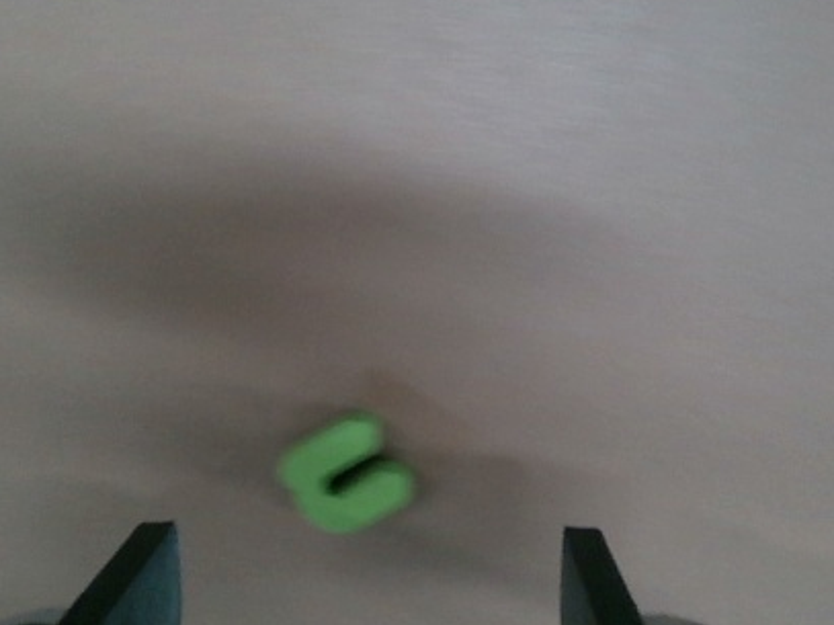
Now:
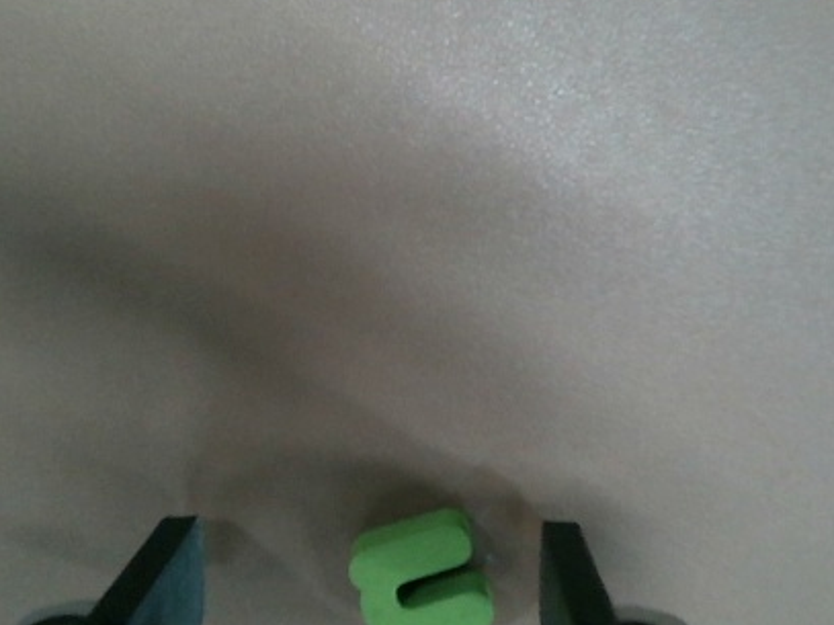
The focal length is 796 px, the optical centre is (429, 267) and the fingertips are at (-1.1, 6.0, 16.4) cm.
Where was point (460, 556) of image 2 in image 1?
[371, 445]
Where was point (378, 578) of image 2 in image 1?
[306, 476]
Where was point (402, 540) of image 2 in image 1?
[320, 440]
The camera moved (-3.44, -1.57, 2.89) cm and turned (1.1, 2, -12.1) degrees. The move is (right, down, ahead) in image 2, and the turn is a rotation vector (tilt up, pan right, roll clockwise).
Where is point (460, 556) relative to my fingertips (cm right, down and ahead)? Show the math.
Match in image 1: (371, 445)
Lens distortion: small
Corrected for the turn = (371, 445) rotated by (-1.1, -2, 12.1) degrees = (305, 443)
Shift in x = 305 - 460 = -155 px
Pixels from centre = 305 - 429 = -124 px
Depth = (focal length * move right - pixels from centre * move ahead) / shift = (796 * (-3.44) - (-124) * 2.89) / (-155) = (-2738.24 - (-358.36)) / (-155) = -2379.88 / (-155) = 15.4 cm
Right of the camera = (x - centre x) * depth / focal length = (460 - 429) * 15.4 / 796 = 0.6 cm
Down from the camera = (y - centre y) * depth / focal length = (556 - 267) * 15.4 / 796 = 5.6 cm
From the fingertips = (right, down, depth) - fingertips = (0.6, 5.6, 15.4) - (-1.1, 6.0, 16.4) = (1.7, -0.4, -1.0) cm
Between the fingers? yes
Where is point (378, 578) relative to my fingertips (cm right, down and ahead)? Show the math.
Match in image 1: (306, 476)
Lens distortion: small
Corrected for the turn = (306, 476) rotated by (-1.1, -2, 12.1) degrees = (234, 460)
Shift in x = 234 - 378 = -144 px
Pixels from centre = 234 - 429 = -195 px
Depth = (focal length * move right - pixels from centre * move ahead) / shift = (796 * (-3.44) - (-195) * 2.89) / (-144) = (-2738.24 - (-563.55)) / (-144) = -2174.69 / (-144) = 15.1 cm
Right of the camera = (x - centre x) * depth / focal length = (378 - 429) * 15.1 / 796 = -1.0 cm
Down from the camera = (y - centre y) * depth / focal length = (578 - 267) * 15.1 / 796 = 5.9 cm
From the fingertips = (right, down, depth) - fingertips = (-1.0, 5.9, 15.1) - (-1.1, 6.0, 16.4) = (0.1, -0.1, -1.3) cm
Between the fingers? yes
